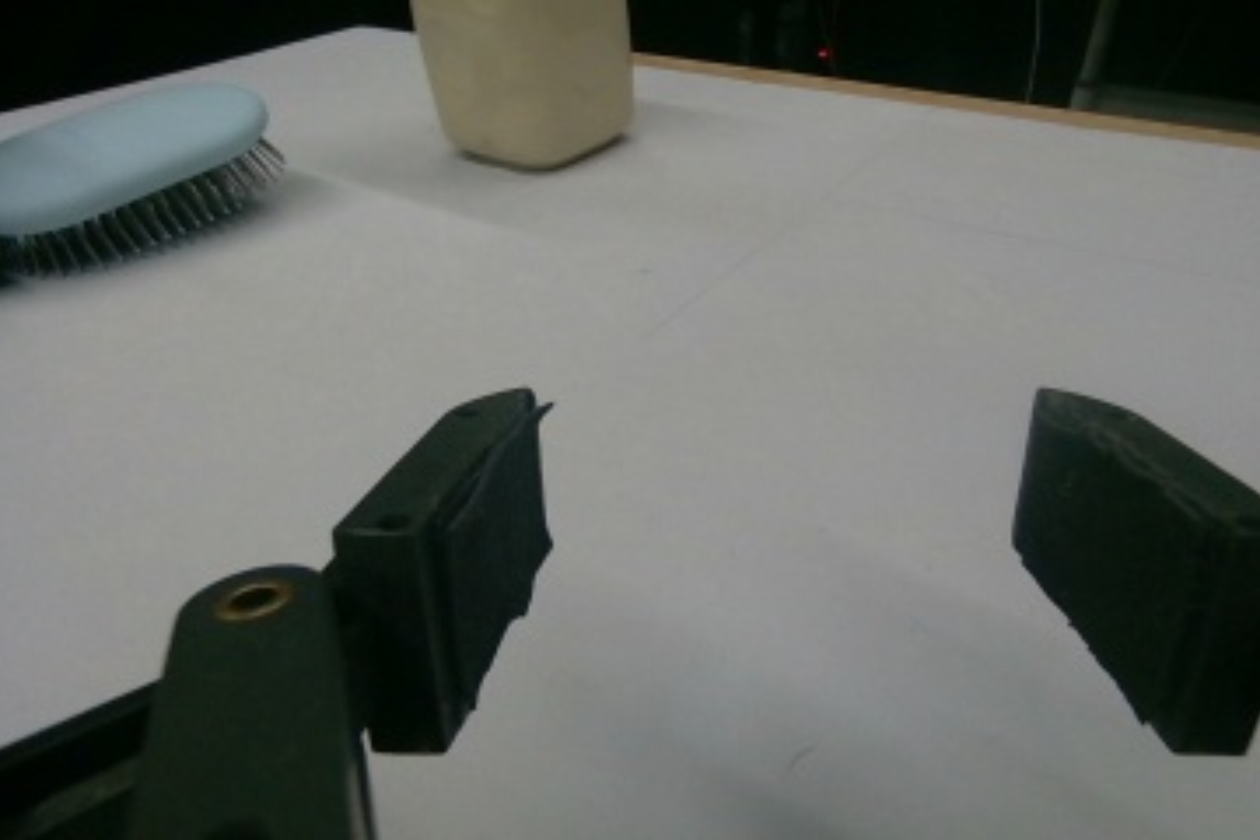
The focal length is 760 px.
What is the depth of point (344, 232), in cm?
32.1
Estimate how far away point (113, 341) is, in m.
0.258
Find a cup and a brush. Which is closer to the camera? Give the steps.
Cup: pixel (523, 71), depth ≈ 33.0 cm
Brush: pixel (120, 173), depth ≈ 29.4 cm
Depths: 29.4 < 33.0
Closer to the camera: brush
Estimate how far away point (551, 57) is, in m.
0.333
